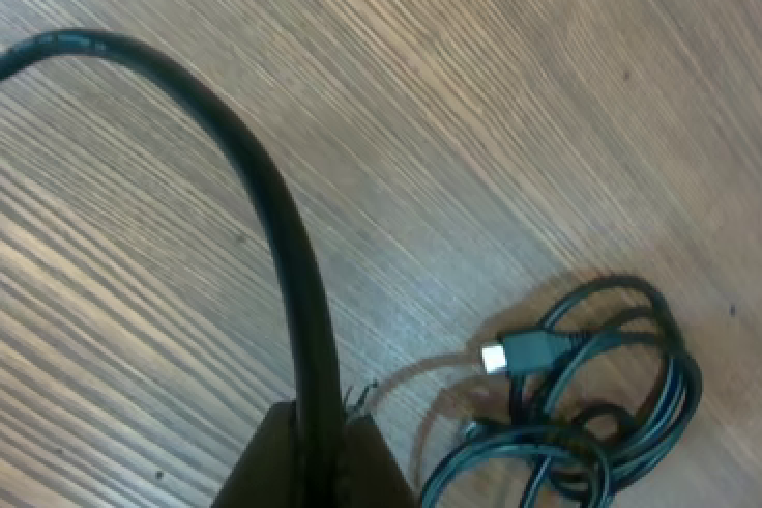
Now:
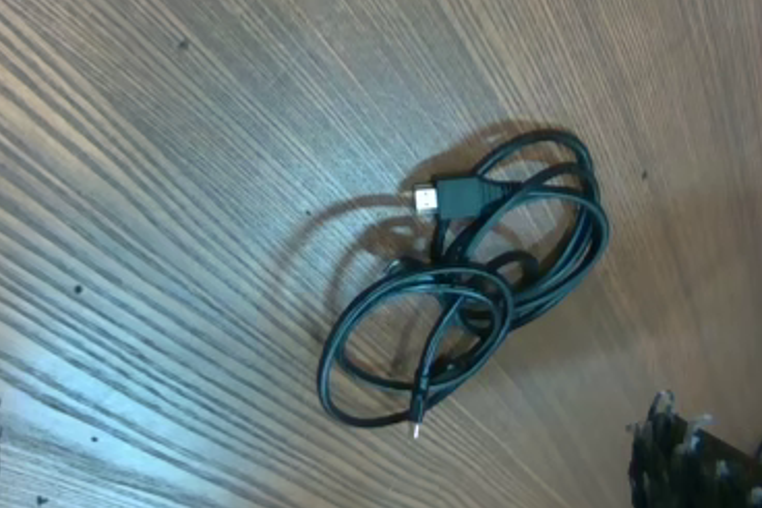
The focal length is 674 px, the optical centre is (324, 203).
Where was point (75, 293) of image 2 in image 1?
[157, 479]
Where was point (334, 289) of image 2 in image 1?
[414, 459]
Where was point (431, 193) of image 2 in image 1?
[498, 350]
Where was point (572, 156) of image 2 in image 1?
[644, 299]
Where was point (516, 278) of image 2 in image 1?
[608, 434]
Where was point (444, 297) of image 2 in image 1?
[531, 459]
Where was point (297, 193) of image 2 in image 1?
[362, 364]
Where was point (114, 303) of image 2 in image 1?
[195, 487]
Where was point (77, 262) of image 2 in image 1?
[157, 447]
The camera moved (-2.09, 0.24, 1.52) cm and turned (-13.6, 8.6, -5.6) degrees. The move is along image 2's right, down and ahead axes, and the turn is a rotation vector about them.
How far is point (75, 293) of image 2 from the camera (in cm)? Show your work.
In image 1: (157, 479)
Lens distortion: small
Without the rotation = (157, 479) rotated by (13.6, -8.6, 5.6) degrees = (40, 293)
Disparity in x = 40 - 75 = -35 px
Pixels from centre = 40 - 324 = -284 px
Depth = (focal length · move right - pixels from centre · move ahead) / disparity = (674 · (-2.09) - (-284) · 1.52) / (-35) = (-1408.66 - (-431.68)) / (-35) = -976.98 / (-35) = 27.9 cm
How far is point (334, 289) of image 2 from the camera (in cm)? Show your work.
In image 1: (414, 459)
Lens distortion: small
Without the rotation = (414, 459) rotated by (13.6, -8.6, 5.6) degrees = (294, 289)
Disparity in x = 294 - 334 = -40 px
Pixels from centre = 294 - 324 = -30 px
Depth = (focal length · move right - pixels from centre · move ahead) / disparity = (674 · (-2.09) - (-30) · 1.52) / (-40) = (-1408.66 - (-45.6)) / (-40) = -1363.06 / (-40) = 34.1 cm
